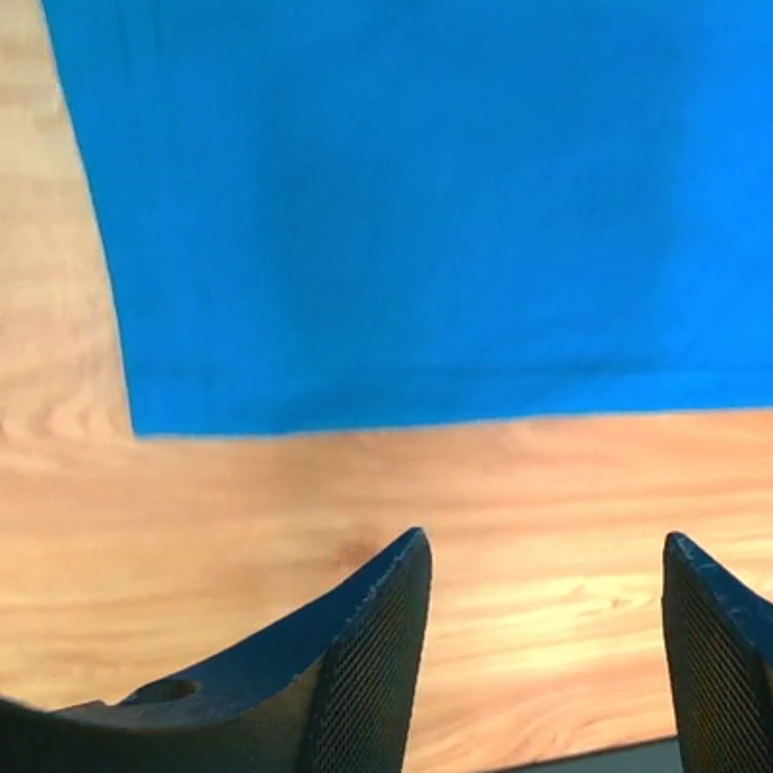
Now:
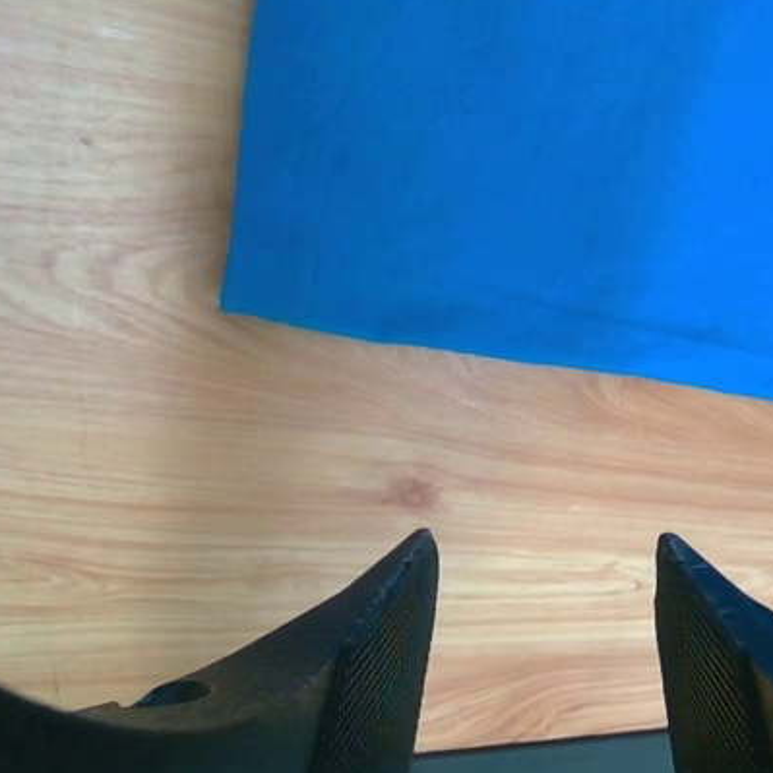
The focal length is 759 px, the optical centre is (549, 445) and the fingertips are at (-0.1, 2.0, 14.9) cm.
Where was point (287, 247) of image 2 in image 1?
[177, 375]
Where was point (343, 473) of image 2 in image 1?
[292, 548]
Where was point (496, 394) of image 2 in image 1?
[415, 458]
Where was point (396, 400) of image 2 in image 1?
[321, 480]
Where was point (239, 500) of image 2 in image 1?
[204, 585]
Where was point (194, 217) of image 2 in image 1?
[101, 366]
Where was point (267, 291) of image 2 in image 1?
[172, 413]
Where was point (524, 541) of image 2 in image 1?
[482, 579]
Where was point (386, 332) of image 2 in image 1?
[294, 424]
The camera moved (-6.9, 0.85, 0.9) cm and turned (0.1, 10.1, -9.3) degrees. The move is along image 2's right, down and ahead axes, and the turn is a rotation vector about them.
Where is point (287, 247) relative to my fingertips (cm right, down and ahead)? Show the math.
Match in image 1: (177, 375)
Lens distortion: small
Corrected for the turn = (177, 375) rotated by (-0.1, -10.1, 9.3) degrees = (13, 291)
Disparity in x = 13 - 287 = -274 px
Pixels from centre = 13 - 549 = -536 px
Depth = (focal length * move right - pixels from centre * move ahead) / disparity = (759 * (-6.9) - (-536) * 0.9) / (-274) = (-5237.1 - (-482.4)) / (-274) = -4754.7 / (-274) = 17.4 cm
Right of the camera = (x - centre x) * depth / focal length = (287 - 549) * 17.4 / 759 = -6.0 cm
Down from the camera = (y - centre y) * depth / focal length = (247 - 445) * 17.4 / 759 = -4.5 cm
From the fingertips = (right, down, depth) - fingertips = (-6.0, -4.5, 17.4) - (-0.1, 2.0, 14.9) = (-5.9, -6.5, 2.5) cm
Is that point where the fingertips would close? no
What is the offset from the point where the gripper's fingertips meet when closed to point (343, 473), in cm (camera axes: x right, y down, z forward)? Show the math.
Match in image 1: (292, 548)
Lens distortion: small
Corrected for the turn = (292, 548) rotated by (-0.1, -10.1, 9.3) degrees = (117, 500)
Disparity in x = 117 - 343 = -226 px
Pixels from centre = 117 - 549 = -432 px
Depth = (focal length * move right - pixels from centre * move ahead) / disparity = (759 * (-6.9) - (-432) * 0.9) / (-226) = (-5237.1 - (-388.8)) / (-226) = -4848.3 / (-226) = 21.5 cm
Right of the camera = (x - centre x) * depth / focal length = (343 - 549) * 21.5 / 759 = -5.8 cm
Down from the camera = (y - centre y) * depth / focal length = (473 - 445) * 21.5 / 759 = 0.8 cm
From the fingertips = (right, down, depth) - fingertips = (-5.8, 0.8, 21.5) - (-0.1, 2.0, 14.9) = (-5.7, -1.2, 6.6) cm
Is that point where the fingertips would close? no
